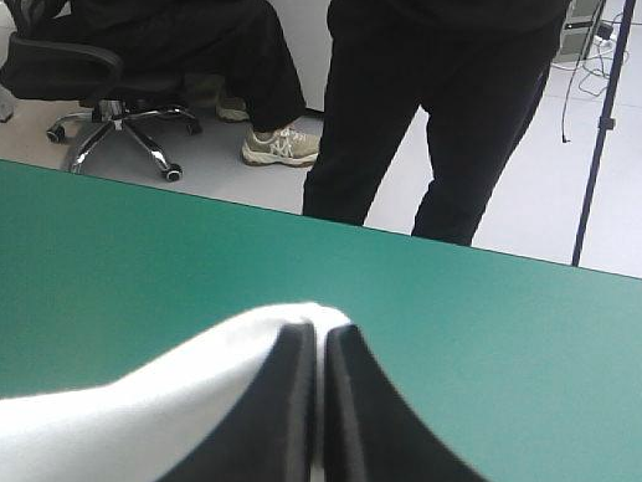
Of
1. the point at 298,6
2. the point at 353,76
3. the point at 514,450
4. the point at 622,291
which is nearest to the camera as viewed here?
the point at 514,450

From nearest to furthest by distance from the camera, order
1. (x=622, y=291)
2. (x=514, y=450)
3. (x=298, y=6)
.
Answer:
(x=514, y=450) → (x=622, y=291) → (x=298, y=6)

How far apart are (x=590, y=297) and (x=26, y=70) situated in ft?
5.215

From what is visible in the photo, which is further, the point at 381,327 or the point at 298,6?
the point at 298,6

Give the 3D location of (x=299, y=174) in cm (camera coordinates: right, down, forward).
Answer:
(-7.0, -21.9, 201.0)

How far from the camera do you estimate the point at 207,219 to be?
76.0 centimetres

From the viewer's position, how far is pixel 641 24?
8.273 ft

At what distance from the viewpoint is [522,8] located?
0.874 meters

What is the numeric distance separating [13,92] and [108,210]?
3.967 feet

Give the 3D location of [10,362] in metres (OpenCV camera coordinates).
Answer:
(-0.312, 0.121, 0.627)

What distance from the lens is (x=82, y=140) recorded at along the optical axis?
215.0 centimetres

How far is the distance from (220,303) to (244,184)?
1.343 meters

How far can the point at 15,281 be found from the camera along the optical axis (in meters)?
0.696

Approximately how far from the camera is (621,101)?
2.176 meters

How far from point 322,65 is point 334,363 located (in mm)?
1983

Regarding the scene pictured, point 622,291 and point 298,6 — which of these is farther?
point 298,6

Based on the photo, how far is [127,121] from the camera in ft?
6.657

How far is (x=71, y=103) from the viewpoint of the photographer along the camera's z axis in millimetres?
2319

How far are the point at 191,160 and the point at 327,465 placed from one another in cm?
203.9

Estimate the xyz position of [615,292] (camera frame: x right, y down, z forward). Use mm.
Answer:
(318, 55, 678)

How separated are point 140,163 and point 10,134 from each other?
0.544 m

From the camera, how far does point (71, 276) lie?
0.701 metres
